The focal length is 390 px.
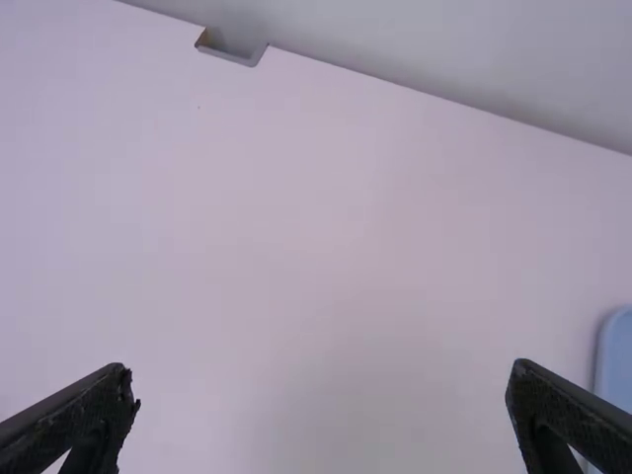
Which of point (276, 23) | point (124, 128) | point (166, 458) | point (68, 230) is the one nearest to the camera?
point (166, 458)

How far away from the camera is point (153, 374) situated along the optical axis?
254 mm

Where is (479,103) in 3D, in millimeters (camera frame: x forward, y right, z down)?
(366, 154, -132)

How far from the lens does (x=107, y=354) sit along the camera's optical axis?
25.8 cm

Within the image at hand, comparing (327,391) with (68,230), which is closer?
(327,391)

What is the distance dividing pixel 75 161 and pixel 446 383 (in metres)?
0.331

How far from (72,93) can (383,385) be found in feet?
1.169

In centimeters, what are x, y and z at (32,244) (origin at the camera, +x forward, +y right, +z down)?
(28.6, -21.3, 0.2)

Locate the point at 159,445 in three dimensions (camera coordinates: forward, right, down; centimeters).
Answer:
(23.9, -9.8, 12.7)

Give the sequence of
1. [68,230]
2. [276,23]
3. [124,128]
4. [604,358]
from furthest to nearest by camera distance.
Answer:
[276,23] → [124,128] → [68,230] → [604,358]

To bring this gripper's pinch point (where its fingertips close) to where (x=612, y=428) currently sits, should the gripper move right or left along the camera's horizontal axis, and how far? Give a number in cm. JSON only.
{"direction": "right", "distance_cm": 4.7}

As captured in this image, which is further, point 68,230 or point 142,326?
point 68,230

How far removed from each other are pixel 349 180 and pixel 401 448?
0.196 meters

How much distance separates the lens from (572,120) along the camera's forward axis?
34.7 cm

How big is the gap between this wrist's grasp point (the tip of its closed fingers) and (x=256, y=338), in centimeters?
17.8

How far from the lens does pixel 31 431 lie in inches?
2.52

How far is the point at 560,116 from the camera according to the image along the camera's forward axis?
347mm

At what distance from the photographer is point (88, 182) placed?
307mm

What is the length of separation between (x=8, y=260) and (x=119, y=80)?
180 mm

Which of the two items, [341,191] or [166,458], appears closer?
[166,458]

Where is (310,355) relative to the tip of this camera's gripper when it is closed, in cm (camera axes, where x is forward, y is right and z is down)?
(16.7, -0.5, 4.2)

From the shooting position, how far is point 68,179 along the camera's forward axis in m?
0.308

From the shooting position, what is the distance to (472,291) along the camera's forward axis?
282mm

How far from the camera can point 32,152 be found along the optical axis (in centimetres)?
31.6

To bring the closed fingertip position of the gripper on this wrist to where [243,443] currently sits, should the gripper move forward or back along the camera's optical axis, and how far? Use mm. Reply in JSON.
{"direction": "forward", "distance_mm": 146}

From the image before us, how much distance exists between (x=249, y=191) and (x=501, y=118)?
232 mm

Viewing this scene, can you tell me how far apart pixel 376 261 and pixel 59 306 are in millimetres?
228
